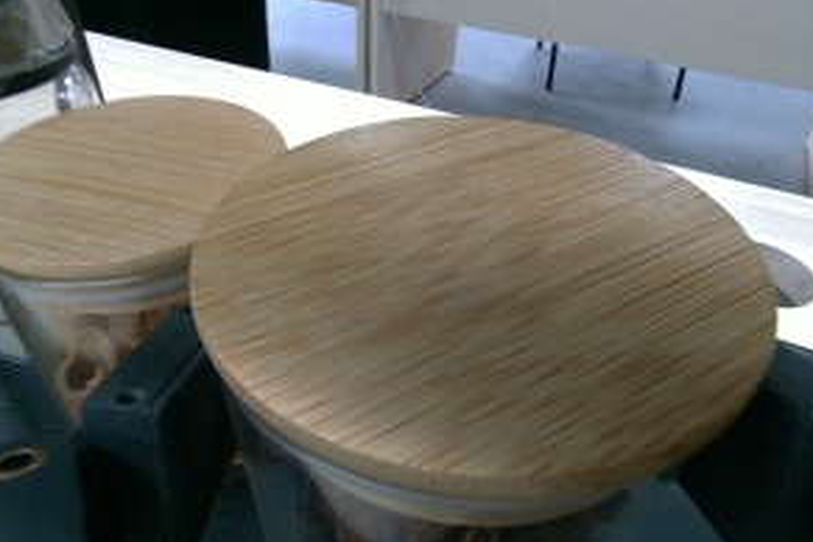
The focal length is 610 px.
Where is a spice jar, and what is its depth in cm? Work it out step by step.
Position in the image: (484, 294)
Edges: (219, 370), (764, 370)
Span in pixels = 764 − 219 = 545 px
Actual span ≈ 5.5 cm
Depth = focal length × actual span / span in pixels = 610 × 5.5 / 545 = 6.2 cm
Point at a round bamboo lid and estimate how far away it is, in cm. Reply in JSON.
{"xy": [85, 196], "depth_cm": 11.7}
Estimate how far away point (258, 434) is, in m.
0.06
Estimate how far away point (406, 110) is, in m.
0.40
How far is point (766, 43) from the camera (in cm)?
137.2
